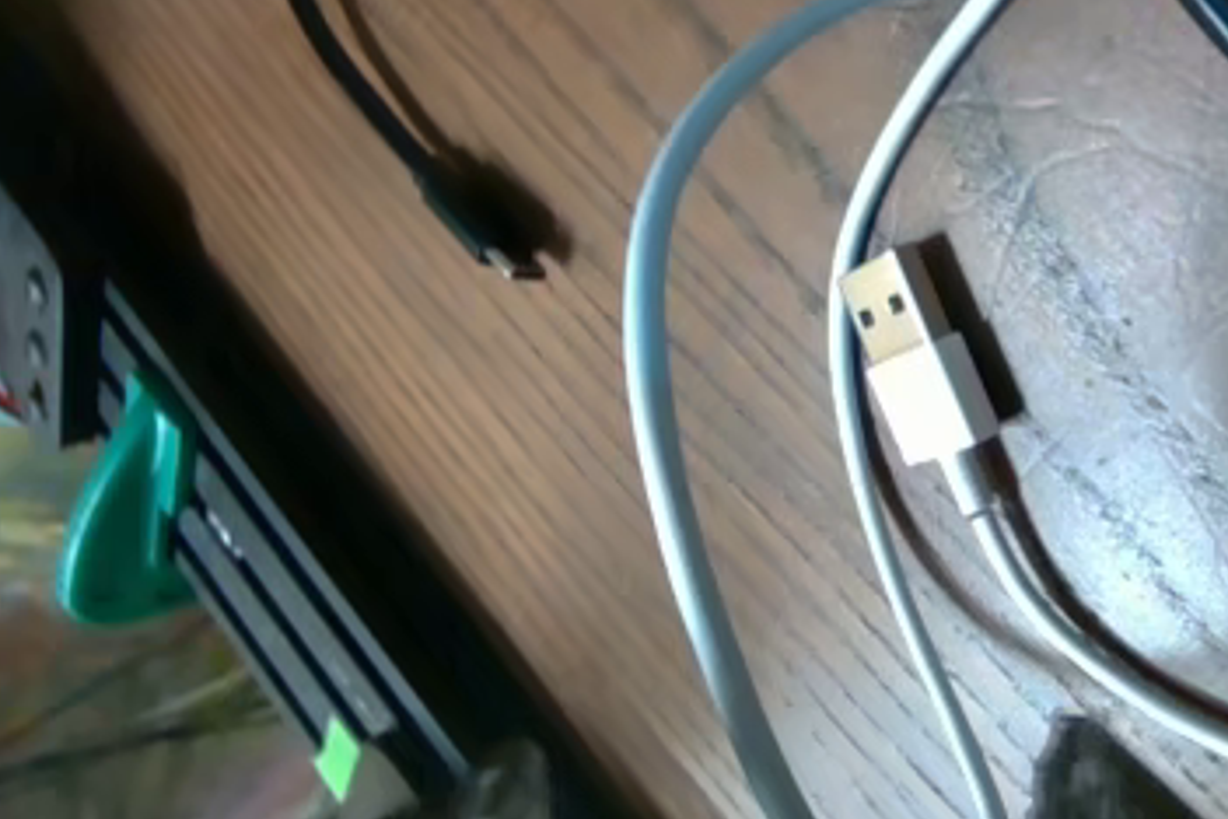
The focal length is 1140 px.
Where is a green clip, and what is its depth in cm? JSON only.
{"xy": [120, 586], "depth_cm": 28.2}
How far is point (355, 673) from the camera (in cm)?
23.5
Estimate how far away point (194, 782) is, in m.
1.41
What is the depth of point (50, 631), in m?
1.42
